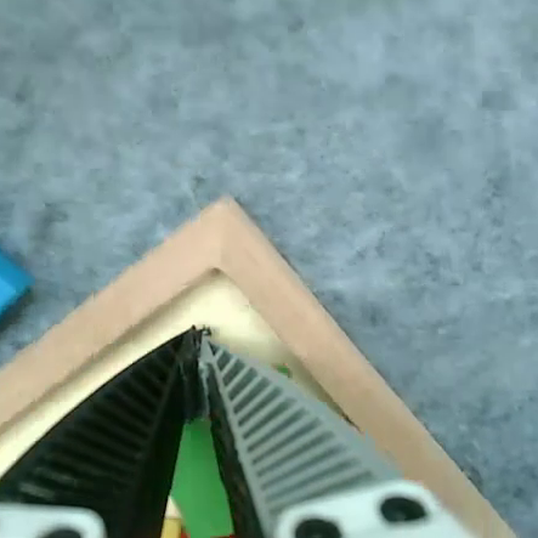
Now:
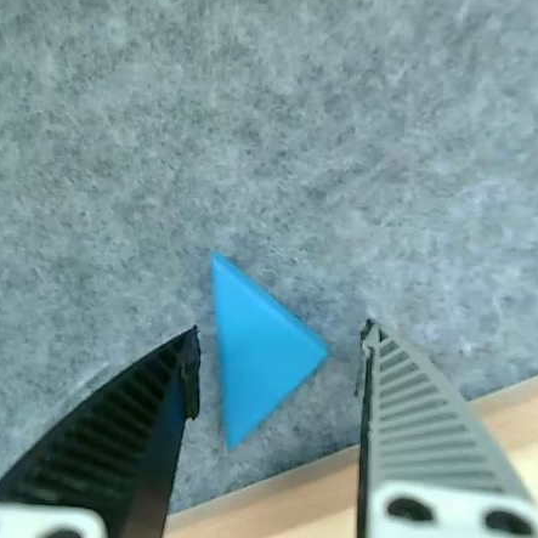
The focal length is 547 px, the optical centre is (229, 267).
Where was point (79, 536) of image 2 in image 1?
on the gripper
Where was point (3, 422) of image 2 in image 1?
out of view
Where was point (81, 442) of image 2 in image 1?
on the gripper
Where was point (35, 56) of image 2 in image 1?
out of view
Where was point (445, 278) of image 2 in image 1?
[126, 163]
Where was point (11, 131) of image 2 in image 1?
out of view
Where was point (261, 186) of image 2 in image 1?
out of view
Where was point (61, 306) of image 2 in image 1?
out of view
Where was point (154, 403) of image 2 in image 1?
on the gripper
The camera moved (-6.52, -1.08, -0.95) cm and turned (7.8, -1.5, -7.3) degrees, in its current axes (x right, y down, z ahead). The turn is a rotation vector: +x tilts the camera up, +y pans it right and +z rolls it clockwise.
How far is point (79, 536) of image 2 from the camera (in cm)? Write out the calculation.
In image 1: it moves with the camera, so can't triangulate
Depth by eye ≈ 7.2 cm
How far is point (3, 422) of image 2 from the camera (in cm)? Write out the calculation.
In image 1: out of view, so can't triangulate
Depth by eye ≈ 14.3 cm
